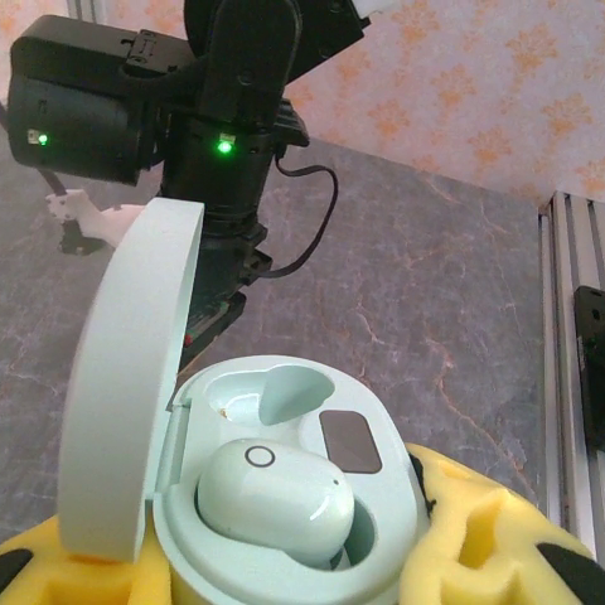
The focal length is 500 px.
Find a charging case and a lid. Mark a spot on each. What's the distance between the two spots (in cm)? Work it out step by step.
Charging case: pixel (139, 441), depth ≈ 5.4 cm
Lid: pixel (130, 343), depth ≈ 5.7 cm
Gap across the image ≈ 1.1 cm
Depth gap = 5.7 − 5.4 = 0.3 cm
Straight-line distance = √(gap across the image² + depth gap²) = √(1.1² + 0.3²) = 1.1 cm
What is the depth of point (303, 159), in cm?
64.4
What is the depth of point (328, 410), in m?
0.087
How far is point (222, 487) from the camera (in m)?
0.062
